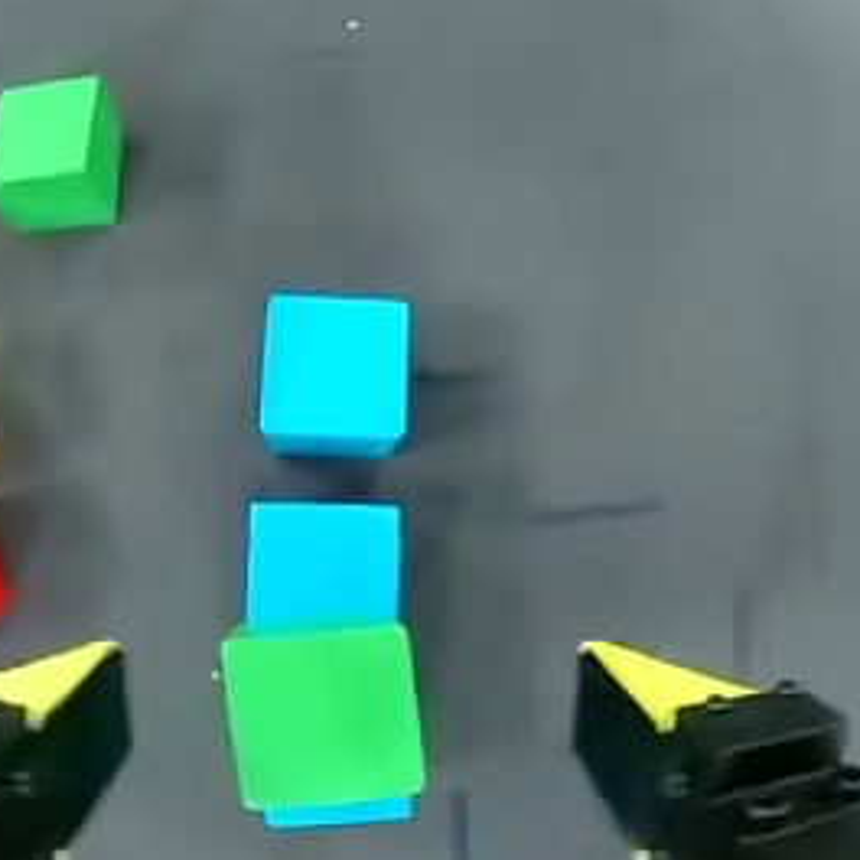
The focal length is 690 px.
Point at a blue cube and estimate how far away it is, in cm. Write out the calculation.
Location: (337, 353)
Edge pixels: (265, 373), (405, 379)
Span in the image = sqrt((405 - 265)^2 + (379 - 373)^2) = 140 px
True span: about 2.9 cm
Depth = focal length * true span / span in the image = 690 * 2.9 / 140 = 14.3 cm
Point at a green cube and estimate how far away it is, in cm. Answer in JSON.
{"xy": [53, 148], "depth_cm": 14.9}
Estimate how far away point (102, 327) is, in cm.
17.0
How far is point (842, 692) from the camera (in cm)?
16.5
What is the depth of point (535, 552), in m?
0.17
